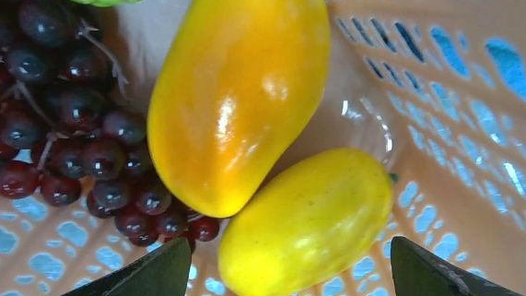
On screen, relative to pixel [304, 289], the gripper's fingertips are higher.
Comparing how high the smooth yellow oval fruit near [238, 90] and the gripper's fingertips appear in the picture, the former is higher.
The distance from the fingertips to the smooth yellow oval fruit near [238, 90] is 65 millimeters.
